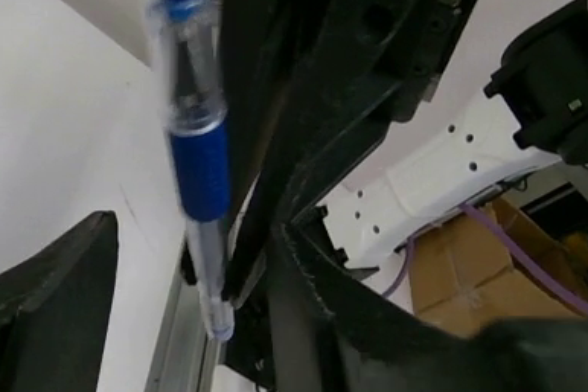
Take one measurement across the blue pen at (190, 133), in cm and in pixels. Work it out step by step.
Actual span ≈ 1.0 cm
Opposite edges: (167, 137), (225, 129)
Span in the image = sqrt((225 - 167)^2 + (137 - 129)^2) = 59 px
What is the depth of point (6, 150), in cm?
55.1
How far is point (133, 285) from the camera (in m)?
0.560
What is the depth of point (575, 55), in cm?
39.8
